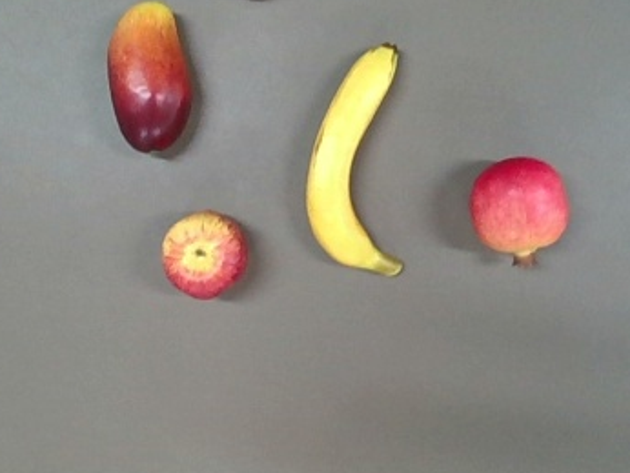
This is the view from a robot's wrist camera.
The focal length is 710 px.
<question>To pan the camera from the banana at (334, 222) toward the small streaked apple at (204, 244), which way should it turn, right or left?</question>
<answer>left</answer>
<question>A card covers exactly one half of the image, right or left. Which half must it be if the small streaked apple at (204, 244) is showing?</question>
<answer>right</answer>
